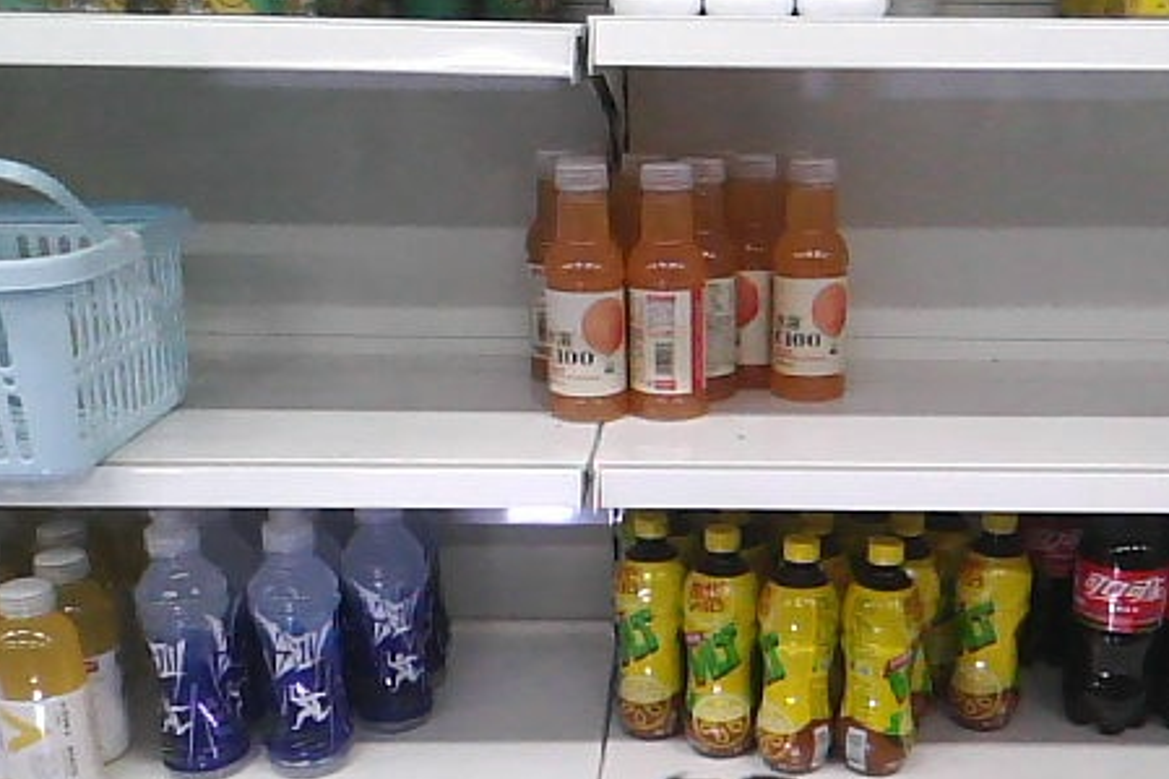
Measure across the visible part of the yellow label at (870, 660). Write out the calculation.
True span: about 5.3 cm
Edges: (847, 660), (912, 660)
Apparent span = 912 - 847 = 65 px
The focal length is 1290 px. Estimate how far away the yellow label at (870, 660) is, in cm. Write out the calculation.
Depth = focal length * true span / apparent span = 1290 * 5.3 / 65 = 105.2 cm
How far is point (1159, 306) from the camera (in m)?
1.239
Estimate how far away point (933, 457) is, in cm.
95.7
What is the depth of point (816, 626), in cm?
105.2
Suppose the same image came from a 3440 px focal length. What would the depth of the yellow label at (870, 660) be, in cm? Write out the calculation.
Depth = focal length * true span / apparent span = 3440 * 5.3 / 65 = 280.5 cm
